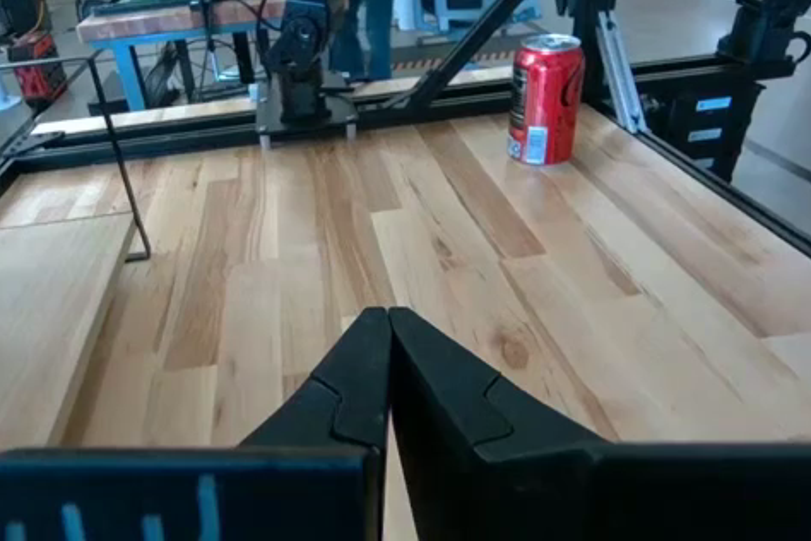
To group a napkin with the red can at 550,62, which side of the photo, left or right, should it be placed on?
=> Right.
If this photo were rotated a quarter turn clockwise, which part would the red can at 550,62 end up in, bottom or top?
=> Bottom.
